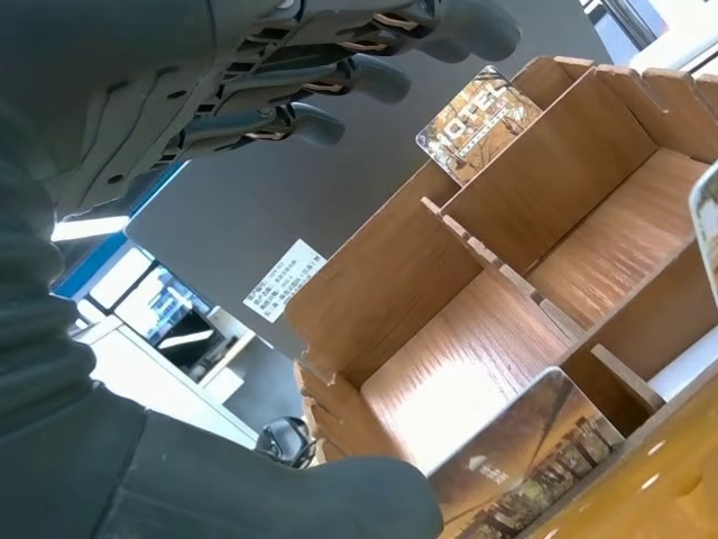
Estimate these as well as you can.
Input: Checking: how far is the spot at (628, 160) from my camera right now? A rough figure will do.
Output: 8 in.
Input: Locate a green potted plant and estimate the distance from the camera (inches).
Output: Green potted plant not visible.
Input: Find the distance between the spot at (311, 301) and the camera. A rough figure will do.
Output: 10 in.
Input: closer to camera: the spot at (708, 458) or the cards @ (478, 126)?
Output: The spot at (708, 458).
